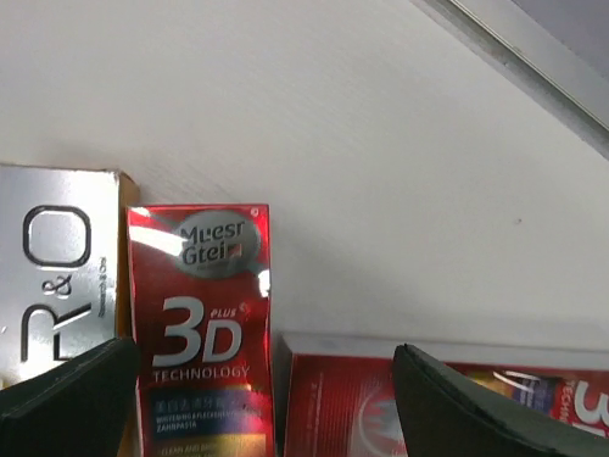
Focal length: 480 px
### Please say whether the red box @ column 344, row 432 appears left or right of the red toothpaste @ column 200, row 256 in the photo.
right

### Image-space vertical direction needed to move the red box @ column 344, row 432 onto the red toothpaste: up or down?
up

